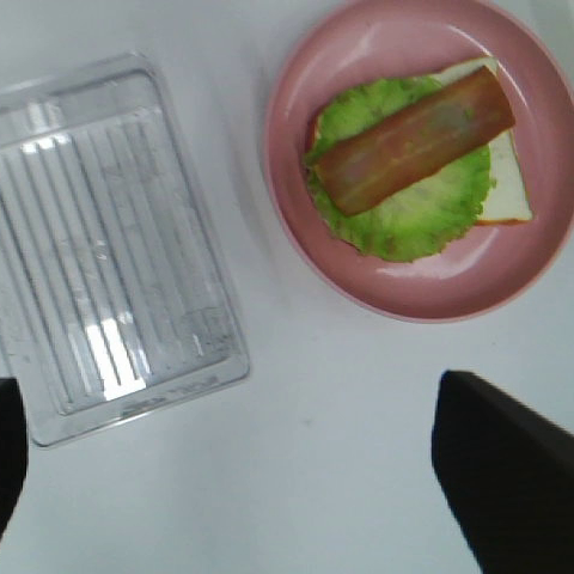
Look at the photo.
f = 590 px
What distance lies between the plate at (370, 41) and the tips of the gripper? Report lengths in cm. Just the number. 33.5
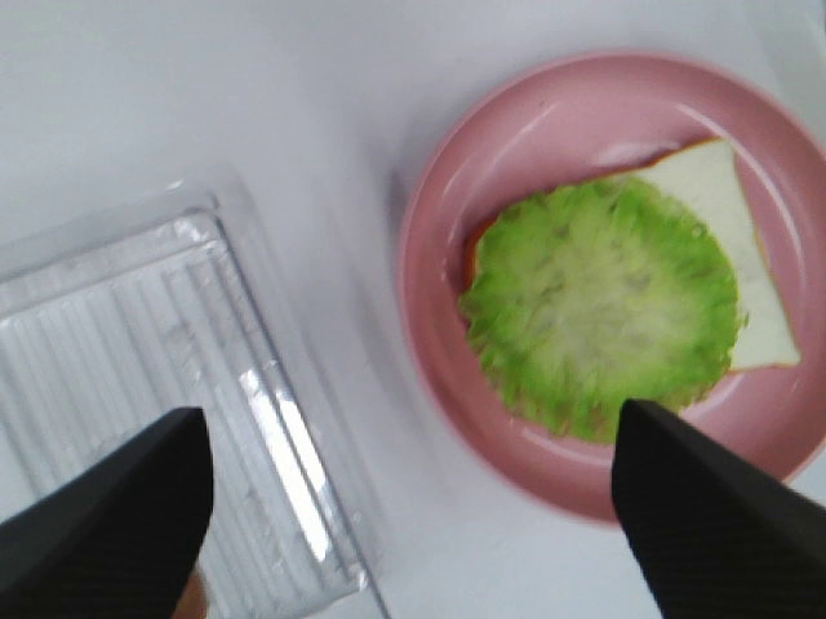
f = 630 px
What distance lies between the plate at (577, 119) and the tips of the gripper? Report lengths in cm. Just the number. 21.4
